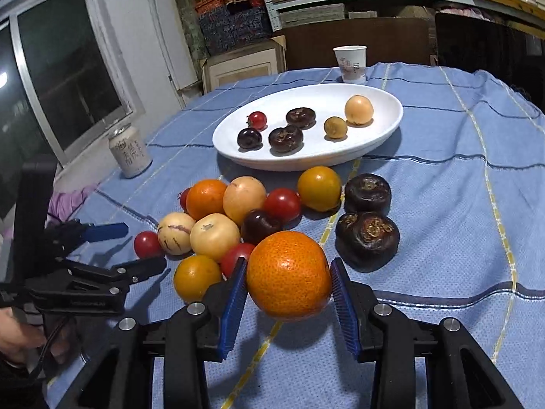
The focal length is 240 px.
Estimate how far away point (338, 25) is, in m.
1.022
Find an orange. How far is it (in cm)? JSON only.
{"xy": [288, 272], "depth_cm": 10.4}
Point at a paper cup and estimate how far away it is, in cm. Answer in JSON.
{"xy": [350, 57], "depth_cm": 42.4}
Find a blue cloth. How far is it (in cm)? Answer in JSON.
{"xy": [300, 365], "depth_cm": 11.8}
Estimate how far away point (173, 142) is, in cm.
43.5
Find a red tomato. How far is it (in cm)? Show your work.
Location: (281, 204)
Edges: (268, 194), (300, 214)
Apparent size = √((300 - 268)² + (214 - 194)²) = 38 px
Actual size ≈ 3.1 cm
Depth = focal length × actual size / apparent size = 240 × 3.1 / 38 = 19.6 cm
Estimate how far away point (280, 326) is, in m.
0.141
